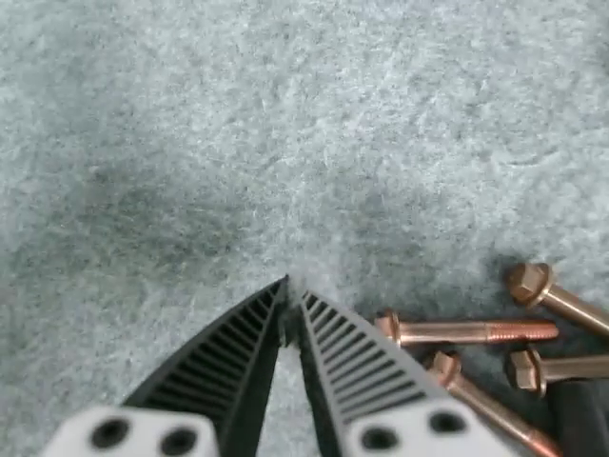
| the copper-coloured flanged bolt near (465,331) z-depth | 17.3 cm |
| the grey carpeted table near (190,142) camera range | 19.7 cm |
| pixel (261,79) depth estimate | 20.1 cm |
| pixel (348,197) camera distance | 19.0 cm |
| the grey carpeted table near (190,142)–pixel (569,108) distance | 17.2 cm |
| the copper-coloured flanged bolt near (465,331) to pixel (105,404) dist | 15.1 cm |
